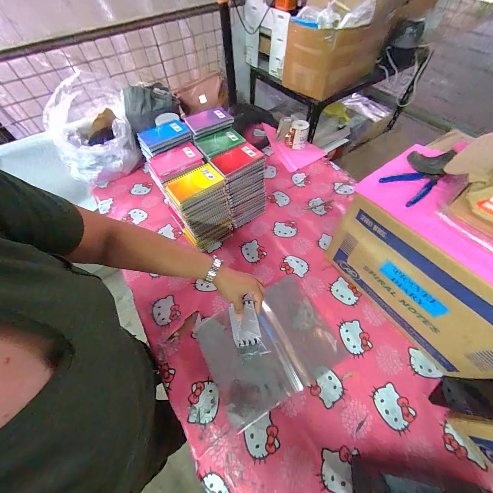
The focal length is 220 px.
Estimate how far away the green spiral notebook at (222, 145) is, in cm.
66.5
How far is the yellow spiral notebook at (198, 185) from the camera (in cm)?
57.1
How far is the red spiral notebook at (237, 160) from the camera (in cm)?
61.2
